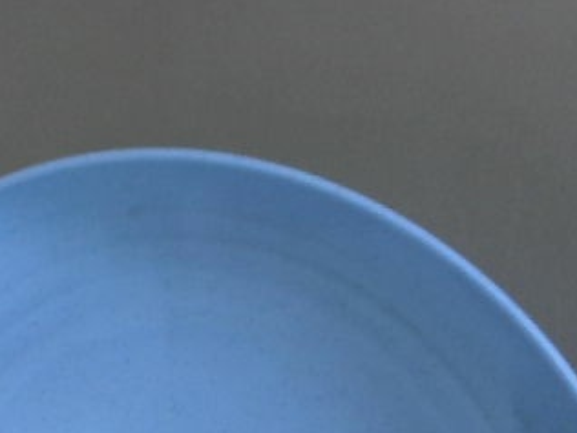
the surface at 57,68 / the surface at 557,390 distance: 6.0 in.
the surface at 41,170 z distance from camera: 7.9 in.
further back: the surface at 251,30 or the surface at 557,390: The surface at 251,30.
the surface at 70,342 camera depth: 8.8 in.
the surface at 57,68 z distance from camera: 9.1 in.
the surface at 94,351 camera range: 8.8 in.
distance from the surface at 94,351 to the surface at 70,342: 0.3 in.
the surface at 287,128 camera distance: 8.7 in.
